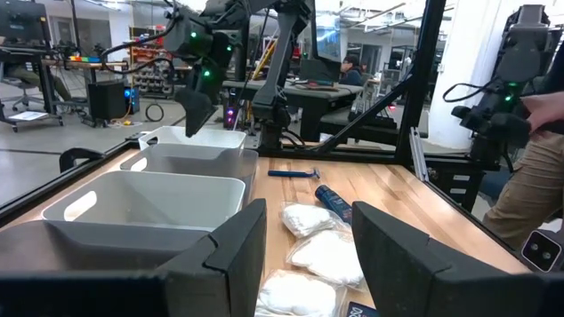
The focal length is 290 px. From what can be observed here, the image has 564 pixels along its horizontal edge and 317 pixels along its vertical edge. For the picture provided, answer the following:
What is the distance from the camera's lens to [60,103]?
345.8cm

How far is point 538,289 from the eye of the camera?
36 mm

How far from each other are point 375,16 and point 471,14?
107.2 centimetres

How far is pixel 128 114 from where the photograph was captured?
146.82 inches

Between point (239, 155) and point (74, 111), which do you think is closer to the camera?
point (239, 155)

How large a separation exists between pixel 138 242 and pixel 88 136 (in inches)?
131.99

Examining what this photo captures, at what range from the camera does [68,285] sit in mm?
35

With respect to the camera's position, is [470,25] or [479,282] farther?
[470,25]

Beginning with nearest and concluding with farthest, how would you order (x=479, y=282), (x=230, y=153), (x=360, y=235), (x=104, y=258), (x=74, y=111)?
(x=479, y=282), (x=360, y=235), (x=104, y=258), (x=230, y=153), (x=74, y=111)

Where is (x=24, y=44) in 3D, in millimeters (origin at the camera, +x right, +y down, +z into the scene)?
(-2808, -1242, 3142)

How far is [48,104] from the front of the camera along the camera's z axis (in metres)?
3.394

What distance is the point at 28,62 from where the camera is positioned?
331.2cm

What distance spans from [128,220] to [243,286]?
388 millimetres

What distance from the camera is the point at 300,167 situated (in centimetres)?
70.6

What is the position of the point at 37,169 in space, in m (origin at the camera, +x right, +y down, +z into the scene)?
(-1.960, 0.086, 2.298)

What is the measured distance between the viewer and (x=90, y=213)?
13.42 inches

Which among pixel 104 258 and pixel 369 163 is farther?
pixel 369 163

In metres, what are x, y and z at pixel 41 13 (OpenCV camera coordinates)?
(-2.612, -1.575, 3.130)

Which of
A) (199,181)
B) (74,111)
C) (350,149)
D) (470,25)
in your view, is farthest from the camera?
(74,111)

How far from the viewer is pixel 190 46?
1.533 feet

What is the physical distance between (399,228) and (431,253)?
0.014 metres

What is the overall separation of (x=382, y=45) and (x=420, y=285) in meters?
4.086
